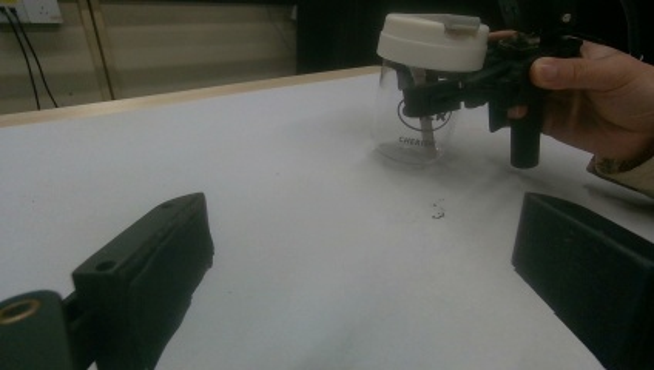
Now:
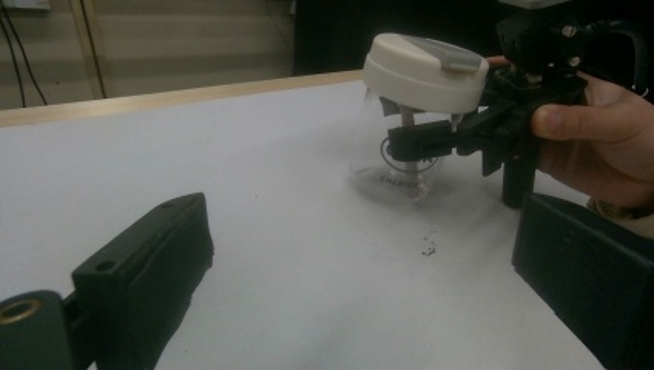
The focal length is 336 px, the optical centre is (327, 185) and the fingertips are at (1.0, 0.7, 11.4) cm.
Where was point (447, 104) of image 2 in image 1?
[454, 62]
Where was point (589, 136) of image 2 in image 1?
[585, 85]
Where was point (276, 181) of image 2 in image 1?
[295, 159]
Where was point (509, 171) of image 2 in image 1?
[516, 135]
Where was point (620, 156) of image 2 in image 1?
[616, 106]
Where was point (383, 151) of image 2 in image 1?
[400, 114]
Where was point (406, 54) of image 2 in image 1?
[414, 22]
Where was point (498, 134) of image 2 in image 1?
[501, 83]
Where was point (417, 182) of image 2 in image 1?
[432, 141]
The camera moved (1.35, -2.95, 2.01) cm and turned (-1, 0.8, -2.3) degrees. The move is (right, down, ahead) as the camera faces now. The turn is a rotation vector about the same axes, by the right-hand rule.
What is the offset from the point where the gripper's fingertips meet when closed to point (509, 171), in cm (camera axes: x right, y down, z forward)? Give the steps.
In image 1: (516, 135)
Lens distortion: small
Corrected for the turn = (516, 135) rotated by (1, -0.8, 2.3) degrees = (512, 137)
Disparity in y = 137 - 171 = -34 px
Pixels from centre = 137 - 185 = -48 px
Depth = (focal length * move down - pixels from centre * move ahead) / disparity = (336 * (-2.95) - (-48) * 2.01) / (-34) = (-991.2 - (-96.48)) / (-34) = -894.72 / (-34) = 26.3 cm
Right of the camera: about 14.4 cm
Down from the camera: about -1.1 cm
From the fingertips = (right, down, depth) - fingertips = (14.4, -1.1, 26.3) - (1.0, 0.7, 11.4) = (13.4, -1.8, 14.9) cm
Is that point where the fingertips would close? no
